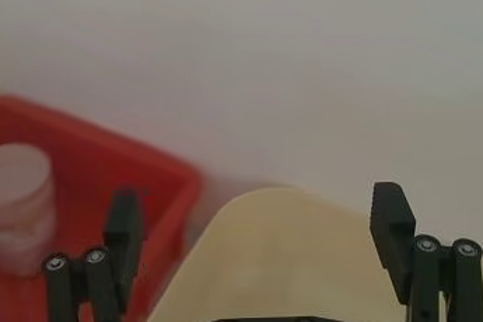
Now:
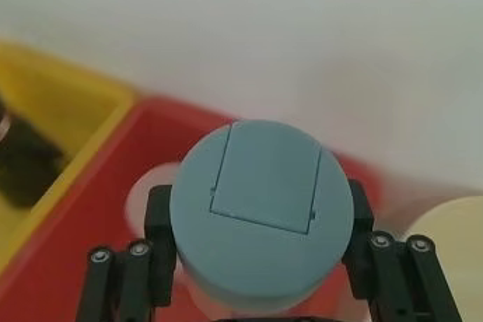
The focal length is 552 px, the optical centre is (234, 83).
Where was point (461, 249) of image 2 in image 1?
[262, 242]
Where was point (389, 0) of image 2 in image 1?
[223, 4]
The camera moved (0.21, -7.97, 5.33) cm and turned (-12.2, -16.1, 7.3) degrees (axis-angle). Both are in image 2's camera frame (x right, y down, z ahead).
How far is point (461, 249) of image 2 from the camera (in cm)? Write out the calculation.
In image 1: (262, 242)
Lens distortion: small
With the camera's turn undone = (262, 242) rotated by (12.2, 16.1, -7.3) degrees = (434, 111)
Shift in y = 111 - 249 = -138 px
Pixels from centre = 111 - 83 = 28 px
Depth = (focal length · move down - pixels from centre · move ahead) / shift = (552 · (-7.97) - 28 · 5.33) / (-138) = (-4399.44 - 149.24) / (-138) = -4548.68 / (-138) = 33.0 cm
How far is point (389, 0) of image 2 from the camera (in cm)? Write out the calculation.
In image 1: (223, 4)
Lens distortion: small
With the camera's turn undone = (223, 4) rotated by (12.2, 16.1, -7.3) degrees = (366, -135)
Shift in y = -135 - 0 = -135 px
Pixels from centre = -135 - 83 = -218 px
Depth = (focal length · move down - pixels from centre · move ahead) / shift = (552 · (-7.97) - (-218) · 5.33) / (-135) = (-4399.44 - (-1161.94)) / (-135) = -3237.5 / (-135) = 24.0 cm
